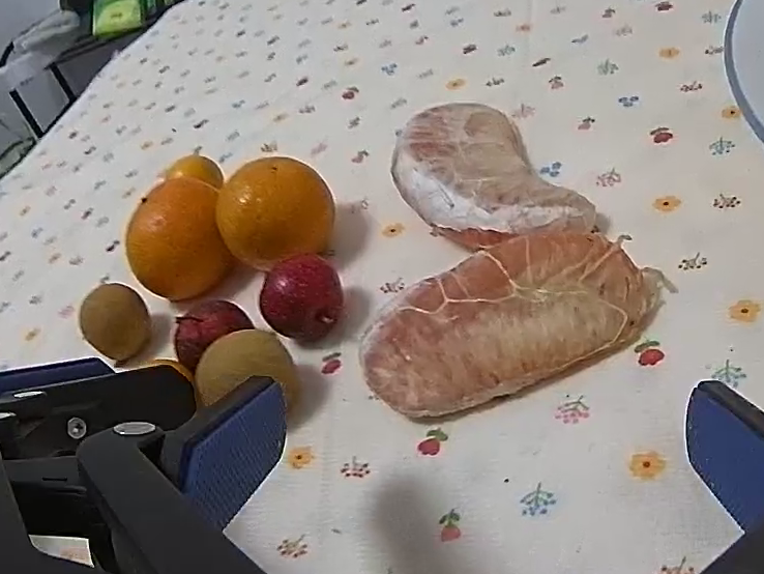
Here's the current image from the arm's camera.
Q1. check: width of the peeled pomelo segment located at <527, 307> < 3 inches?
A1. Yes

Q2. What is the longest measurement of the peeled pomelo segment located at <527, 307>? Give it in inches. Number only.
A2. 2.8

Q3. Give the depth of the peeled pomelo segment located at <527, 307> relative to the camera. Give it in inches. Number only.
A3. 7.3

